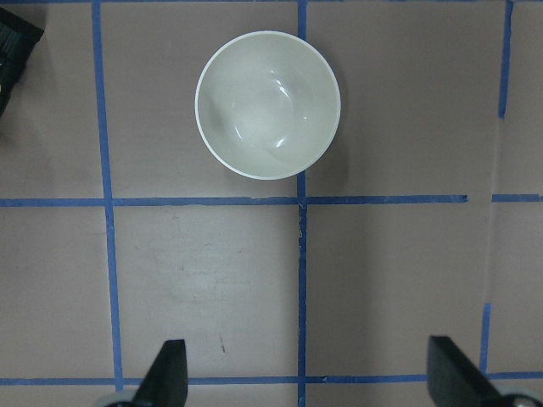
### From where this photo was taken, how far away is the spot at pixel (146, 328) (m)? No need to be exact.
0.51 m or so.

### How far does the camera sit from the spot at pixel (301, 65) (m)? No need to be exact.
I'd say 0.43 m.

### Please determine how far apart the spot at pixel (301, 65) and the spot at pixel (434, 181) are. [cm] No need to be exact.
About 22 cm, straight-line.

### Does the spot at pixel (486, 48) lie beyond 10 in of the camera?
Yes

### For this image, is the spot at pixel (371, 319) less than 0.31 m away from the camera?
No

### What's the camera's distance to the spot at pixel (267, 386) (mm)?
523 mm or so.

